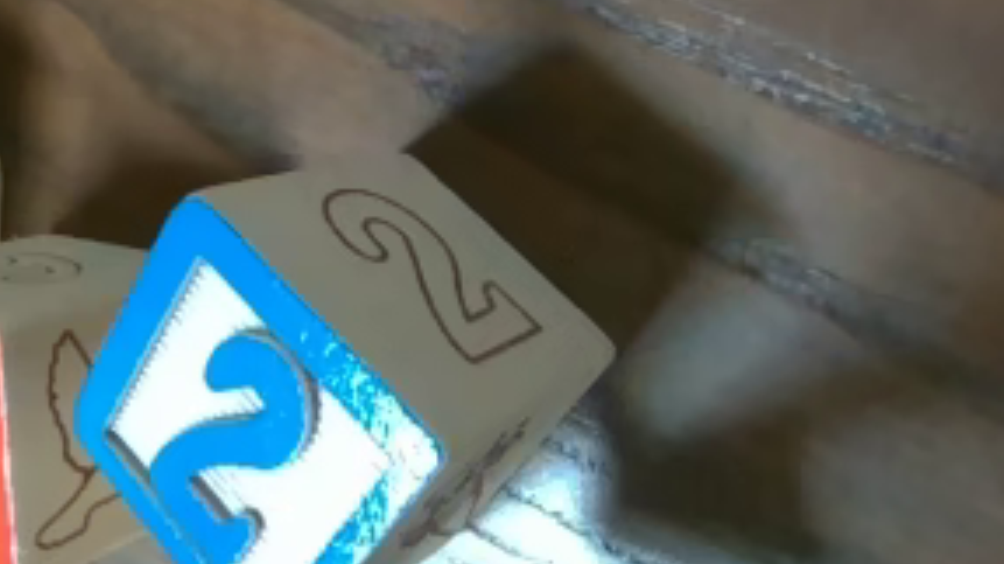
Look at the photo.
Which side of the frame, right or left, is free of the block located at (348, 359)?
right
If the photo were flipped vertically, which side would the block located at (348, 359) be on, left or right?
left
